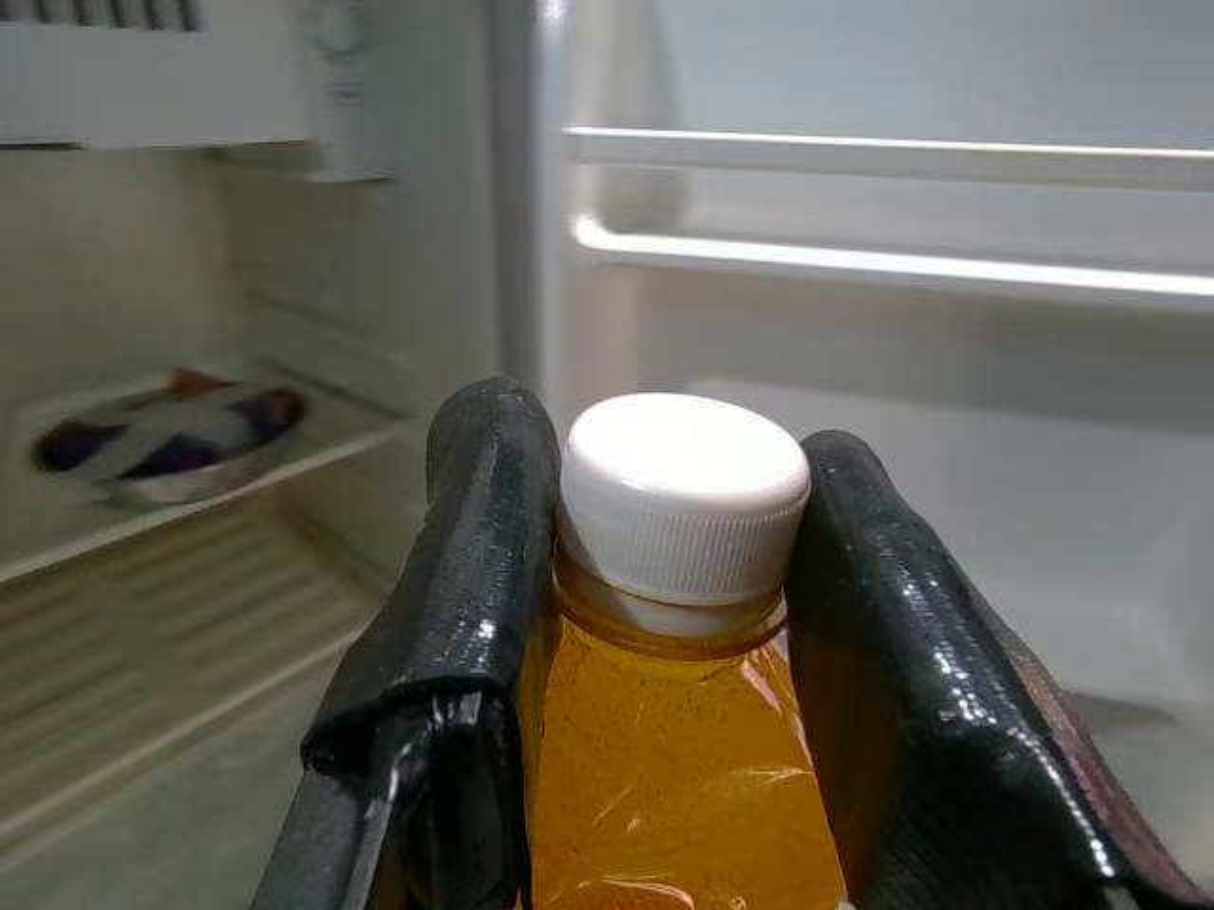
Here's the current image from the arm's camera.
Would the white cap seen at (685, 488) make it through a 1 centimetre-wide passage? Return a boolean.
false
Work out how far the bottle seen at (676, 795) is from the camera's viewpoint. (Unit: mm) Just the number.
93
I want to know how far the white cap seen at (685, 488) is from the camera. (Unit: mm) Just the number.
74
